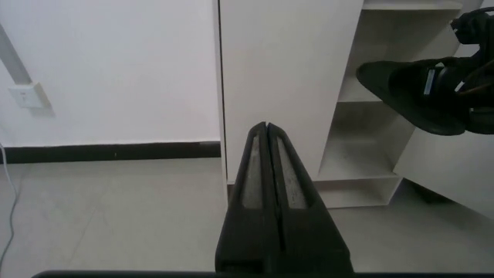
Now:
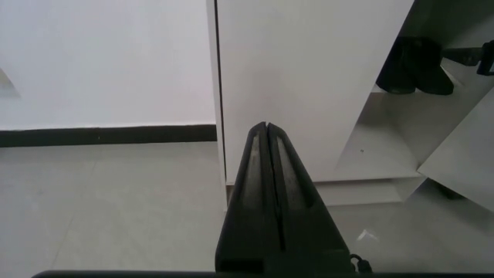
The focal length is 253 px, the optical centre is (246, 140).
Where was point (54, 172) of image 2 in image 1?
[75, 183]
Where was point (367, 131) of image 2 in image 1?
[348, 142]
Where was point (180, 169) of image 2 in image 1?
[187, 179]
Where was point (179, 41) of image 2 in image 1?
[191, 70]
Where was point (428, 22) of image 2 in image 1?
[387, 53]
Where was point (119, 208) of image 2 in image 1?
[132, 212]
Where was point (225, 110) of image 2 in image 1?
[228, 113]
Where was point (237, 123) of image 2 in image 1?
[237, 124]
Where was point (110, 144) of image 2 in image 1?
[126, 160]
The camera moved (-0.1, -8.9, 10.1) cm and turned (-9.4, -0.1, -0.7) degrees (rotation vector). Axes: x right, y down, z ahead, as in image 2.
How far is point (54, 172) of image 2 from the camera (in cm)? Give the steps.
In image 1: (75, 183)
Lens distortion: small
Without the rotation = (75, 183) rotated by (9.4, 0.1, 0.7) degrees = (78, 139)
Shift in y = 139 - 172 = -33 px
Pixels from centre = 139 - 140 = -1 px
Depth = (focal length · move down - pixels from centre · move ahead) / shift = (253 · (-8.9) - (-1) · 10.1) / (-33) = (-2251.7 - (-10.1)) / (-33) = -2241.6 / (-33) = 67.9 cm
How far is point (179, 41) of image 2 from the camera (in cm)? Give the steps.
In image 1: (191, 70)
Lens distortion: small
Without the rotation = (191, 70) rotated by (9.4, 0.1, 0.7) degrees = (189, 22)
Shift in y = 22 - 41 = -19 px
Pixels from centre = 22 - 140 = -118 px
Depth = (focal length · move down - pixels from centre · move ahead) / shift = (253 · (-8.9) - (-118) · 10.1) / (-19) = (-2251.7 - (-1191.8)) / (-19) = -1059.9 / (-19) = 55.8 cm
